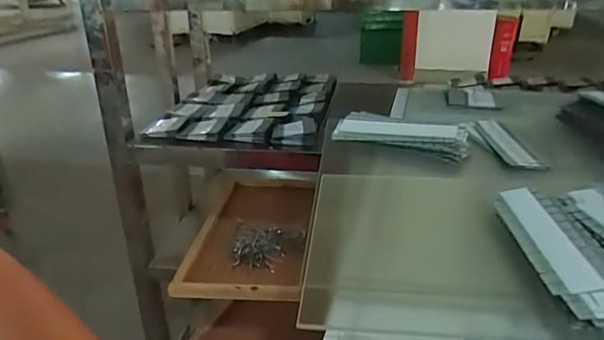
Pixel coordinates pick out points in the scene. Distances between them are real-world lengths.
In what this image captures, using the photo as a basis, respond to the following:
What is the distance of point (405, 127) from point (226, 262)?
0.583 meters

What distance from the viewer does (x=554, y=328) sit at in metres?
0.271

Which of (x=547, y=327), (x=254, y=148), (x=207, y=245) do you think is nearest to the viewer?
(x=547, y=327)

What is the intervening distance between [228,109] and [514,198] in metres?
0.707

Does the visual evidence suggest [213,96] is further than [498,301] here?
Yes

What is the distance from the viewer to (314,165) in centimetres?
83.7

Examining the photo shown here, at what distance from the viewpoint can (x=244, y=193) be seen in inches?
51.35

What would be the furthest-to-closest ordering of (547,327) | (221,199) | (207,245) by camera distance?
(221,199) > (207,245) > (547,327)

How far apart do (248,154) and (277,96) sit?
274 millimetres

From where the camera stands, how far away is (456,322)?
11.19 inches

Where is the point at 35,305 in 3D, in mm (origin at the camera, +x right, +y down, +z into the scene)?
(-147, 75, 259)

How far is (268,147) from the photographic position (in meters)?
0.842

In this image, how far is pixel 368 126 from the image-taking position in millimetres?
539

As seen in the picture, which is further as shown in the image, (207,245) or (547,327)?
(207,245)

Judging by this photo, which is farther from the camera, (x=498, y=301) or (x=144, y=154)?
(x=144, y=154)

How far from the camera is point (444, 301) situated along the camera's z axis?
298 millimetres

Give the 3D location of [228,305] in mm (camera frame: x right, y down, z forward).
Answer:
(-164, 303, 1048)

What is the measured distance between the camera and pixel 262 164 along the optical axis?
863mm

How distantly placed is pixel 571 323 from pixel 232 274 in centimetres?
75.5

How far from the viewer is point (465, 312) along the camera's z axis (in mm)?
291

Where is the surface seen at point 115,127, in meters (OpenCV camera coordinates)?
(-0.343, -0.078, 0.861)

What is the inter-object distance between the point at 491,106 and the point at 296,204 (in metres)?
0.660

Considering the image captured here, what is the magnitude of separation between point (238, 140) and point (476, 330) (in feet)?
2.091
